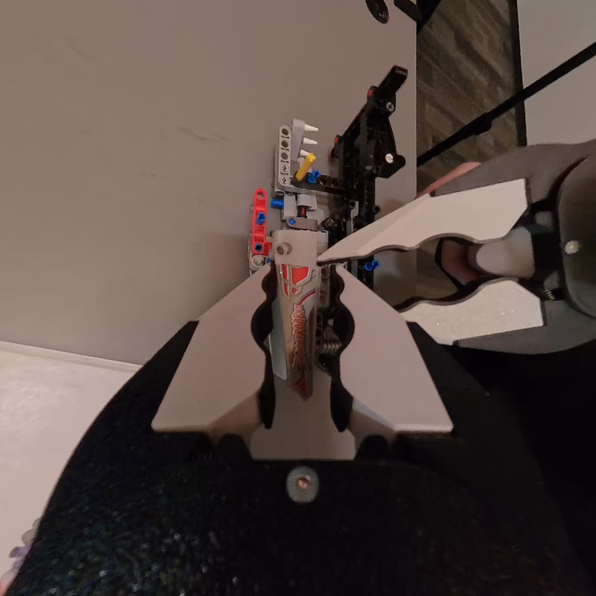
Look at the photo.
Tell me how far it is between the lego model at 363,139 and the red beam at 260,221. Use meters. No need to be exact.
0.08

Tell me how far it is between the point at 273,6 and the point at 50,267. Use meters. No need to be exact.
0.26

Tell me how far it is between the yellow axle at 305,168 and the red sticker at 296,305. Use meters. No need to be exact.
0.08

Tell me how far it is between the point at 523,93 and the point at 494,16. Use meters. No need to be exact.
2.78

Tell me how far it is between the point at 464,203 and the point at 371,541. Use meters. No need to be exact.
0.14

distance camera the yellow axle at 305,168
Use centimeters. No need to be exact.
16

